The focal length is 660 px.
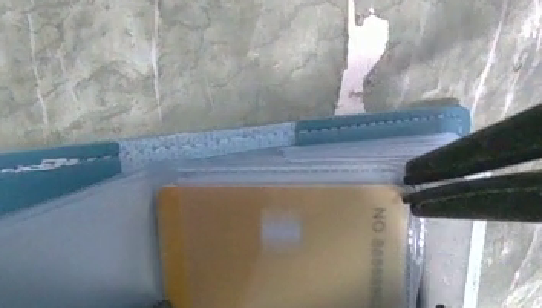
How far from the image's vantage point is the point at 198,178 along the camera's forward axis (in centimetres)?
14.1

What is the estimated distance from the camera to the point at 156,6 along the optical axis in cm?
13.9

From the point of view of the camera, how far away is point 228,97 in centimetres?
15.1

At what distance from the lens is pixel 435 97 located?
7.27 inches

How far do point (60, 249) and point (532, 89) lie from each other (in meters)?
0.150

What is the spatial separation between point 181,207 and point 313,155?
0.104 feet

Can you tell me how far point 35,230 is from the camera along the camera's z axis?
130 millimetres

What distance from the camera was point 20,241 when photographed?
12.9 centimetres

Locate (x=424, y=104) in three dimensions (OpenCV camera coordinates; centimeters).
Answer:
(4.3, -1.3, 18.3)

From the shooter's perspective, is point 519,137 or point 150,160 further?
point 150,160

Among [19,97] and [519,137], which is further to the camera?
[19,97]

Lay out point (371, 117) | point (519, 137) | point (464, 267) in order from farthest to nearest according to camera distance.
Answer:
point (371, 117)
point (464, 267)
point (519, 137)

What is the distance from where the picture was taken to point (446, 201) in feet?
0.403

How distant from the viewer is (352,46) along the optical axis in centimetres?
16.6

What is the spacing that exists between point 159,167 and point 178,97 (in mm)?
16

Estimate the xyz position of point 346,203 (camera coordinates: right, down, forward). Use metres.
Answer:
(0.016, 0.010, 0.135)

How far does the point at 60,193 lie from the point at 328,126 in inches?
2.60

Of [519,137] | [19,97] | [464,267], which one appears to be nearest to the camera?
[519,137]

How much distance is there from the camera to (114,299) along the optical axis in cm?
13.8

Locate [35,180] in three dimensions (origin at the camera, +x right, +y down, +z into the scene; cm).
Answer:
(-4.5, 0.5, 13.1)

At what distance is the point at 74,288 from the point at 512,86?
14.0 centimetres
